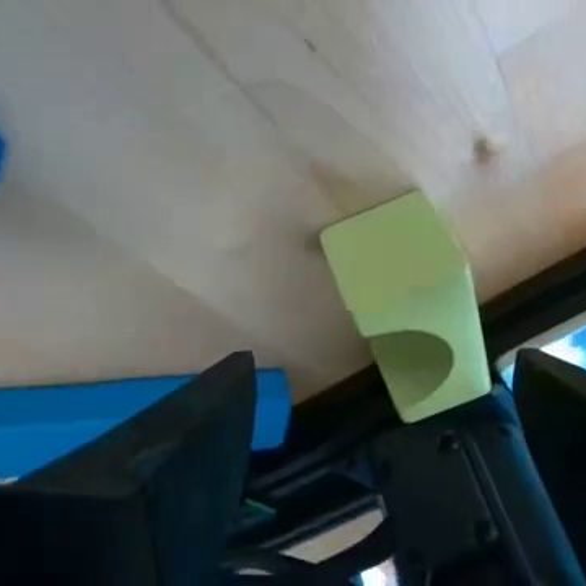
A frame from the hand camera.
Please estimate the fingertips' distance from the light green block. 0.018m
